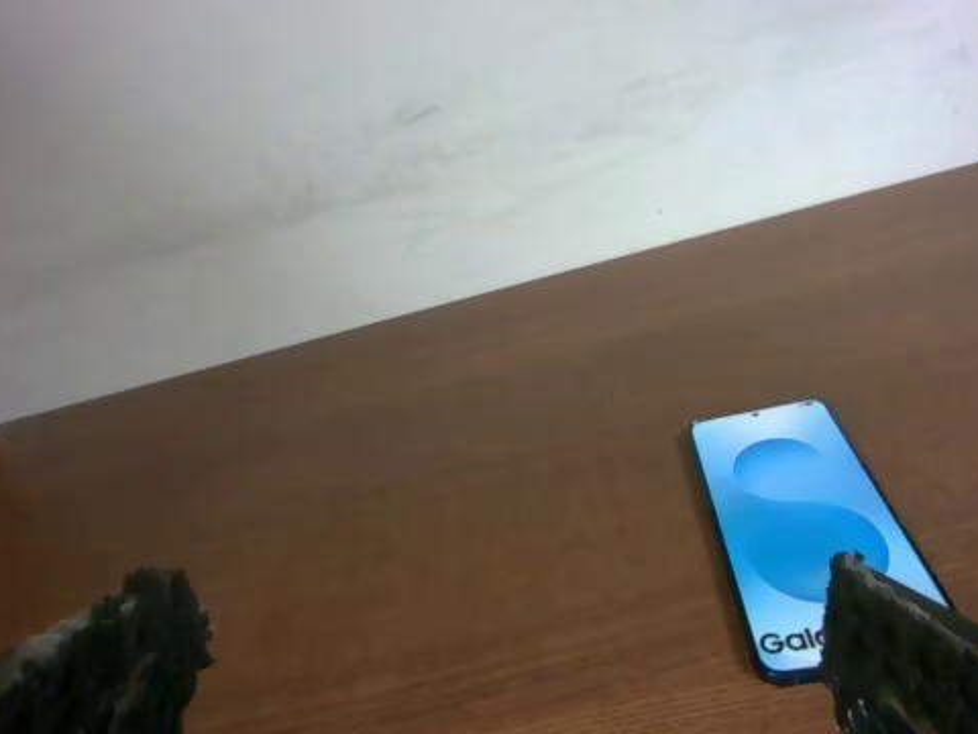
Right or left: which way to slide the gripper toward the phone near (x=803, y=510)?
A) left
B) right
B)

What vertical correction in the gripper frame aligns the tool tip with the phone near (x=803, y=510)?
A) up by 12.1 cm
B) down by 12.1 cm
B)

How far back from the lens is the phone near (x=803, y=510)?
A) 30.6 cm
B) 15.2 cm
A)

